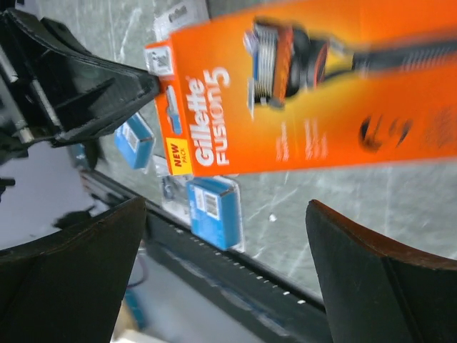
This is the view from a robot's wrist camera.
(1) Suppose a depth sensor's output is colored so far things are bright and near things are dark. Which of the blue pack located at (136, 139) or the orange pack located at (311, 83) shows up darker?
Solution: the orange pack
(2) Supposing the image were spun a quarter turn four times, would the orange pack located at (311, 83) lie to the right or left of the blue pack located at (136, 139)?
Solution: right
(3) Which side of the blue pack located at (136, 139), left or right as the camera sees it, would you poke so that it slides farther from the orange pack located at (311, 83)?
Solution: right
